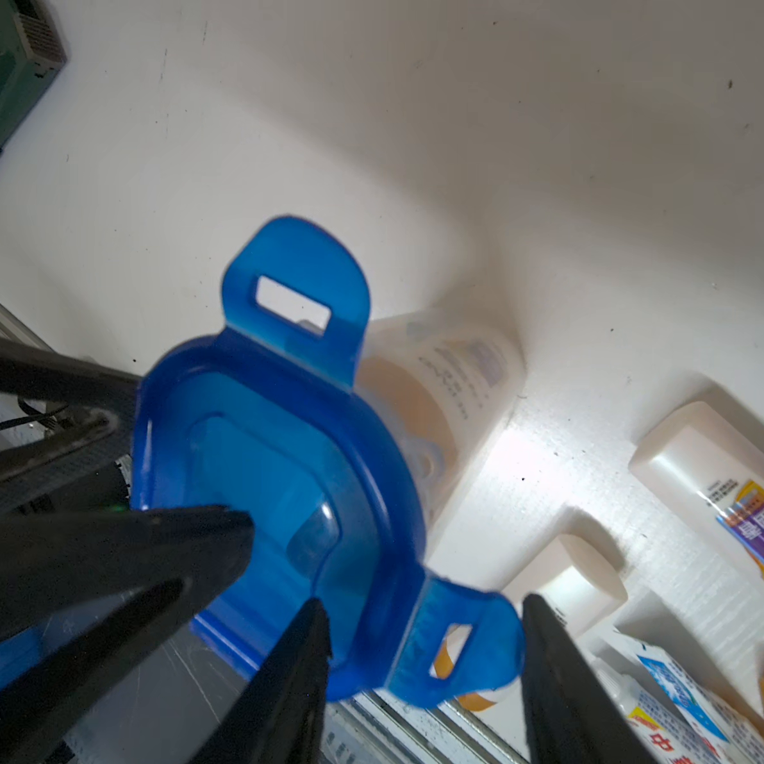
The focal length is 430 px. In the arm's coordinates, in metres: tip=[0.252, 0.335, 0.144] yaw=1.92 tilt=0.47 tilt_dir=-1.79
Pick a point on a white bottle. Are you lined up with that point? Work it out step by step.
White bottle: at (570, 575)
Where the gripper would land: (419, 621)
Gap right in the image ≈ 0.028 m
Gap up in the image ≈ -0.058 m, ignoring height (the point only appears above the landing spot because of the viewpoint)
Image right, in the arm's axes = (cos(yaw), sin(yaw)) = (cos(1.92), sin(1.92)) = (-0.342, 0.940)
Image up, in the arm's axes = (-sin(yaw), cos(yaw)) = (-0.940, -0.342)
Move = gap right · image right + gap up · image up = 0.028 · (-0.342, 0.940) + (-0.058) · (-0.940, -0.342) = (0.045, 0.046) m
Goal = tip + move = (0.252, 0.335) + (0.045, 0.046) = (0.297, 0.381) m
Distance to move = √(0.045² + 0.046²) = 0.064 m
Lined up (within 0.02 m)? 0.064 ≥ 0.02, so no
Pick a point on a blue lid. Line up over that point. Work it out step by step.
Blue lid: at (220, 452)
Where the gripper would land: (419, 621)
Gap right in the image ≈ -0.048 m
Gap up in the image ≈ 0.031 m
Image right, in the arm's axes = (cos(yaw), sin(yaw)) = (cos(1.92), sin(1.92)) = (-0.342, 0.940)
Image up, in the arm's axes = (-sin(yaw), cos(yaw)) = (-0.940, -0.342)
Move = gap right · image right + gap up · image up = -0.048 · (-0.342, 0.940) + 0.031 · (-0.940, -0.342) = (-0.013, -0.056) m
Goal = tip + move = (0.252, 0.335) + (-0.013, -0.056) = (0.239, 0.279) m
Distance to move = √((-0.013)² + (-0.056)²) = 0.057 m
Already lined up (within 0.02 m)? 0.057 ≥ 0.02, so no
